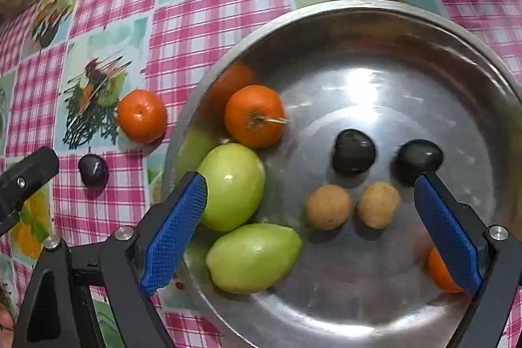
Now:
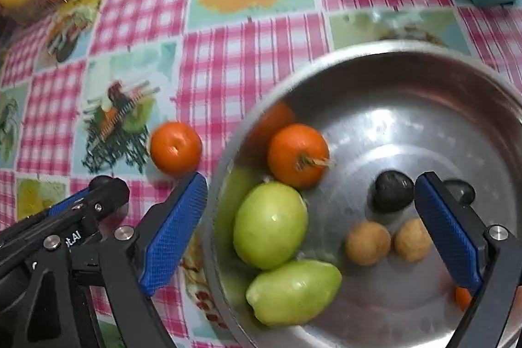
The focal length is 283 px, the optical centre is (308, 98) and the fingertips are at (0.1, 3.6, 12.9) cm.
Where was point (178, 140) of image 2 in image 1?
[143, 106]
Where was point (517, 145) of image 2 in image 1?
[492, 107]
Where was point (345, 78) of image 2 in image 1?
[304, 38]
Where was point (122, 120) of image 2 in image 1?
[97, 96]
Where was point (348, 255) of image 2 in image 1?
[309, 220]
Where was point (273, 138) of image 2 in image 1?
[230, 99]
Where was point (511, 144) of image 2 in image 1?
[485, 106]
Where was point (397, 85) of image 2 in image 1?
[360, 45]
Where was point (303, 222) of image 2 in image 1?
[258, 182]
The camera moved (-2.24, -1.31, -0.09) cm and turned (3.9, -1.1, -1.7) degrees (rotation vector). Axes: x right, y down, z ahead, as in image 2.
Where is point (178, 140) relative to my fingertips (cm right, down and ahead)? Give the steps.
Same point in image 1: (143, 106)
Lens distortion: too large to triangulate
Depth ≈ 16.1 cm
Right of the camera ≈ -8.1 cm
Down from the camera ≈ 2.6 cm
Offset = (right, down, depth) − fingertips = (-8.1, 2.6, 16.1) − (0.1, 3.6, 12.9) = (-8.2, -1.0, 3.2) cm
Would the fingertips close on that exact spot? no
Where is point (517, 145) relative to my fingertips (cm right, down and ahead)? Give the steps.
Same point in image 1: (492, 107)
Lens distortion: too large to triangulate
Depth ≈ 15.6 cm
Right of the camera ≈ 14.6 cm
Down from the camera ≈ 3.3 cm
Offset = (right, down, depth) − fingertips = (14.6, 3.3, 15.6) − (0.1, 3.6, 12.9) = (14.5, -0.3, 2.7) cm
Would the fingertips close on that exact spot? no
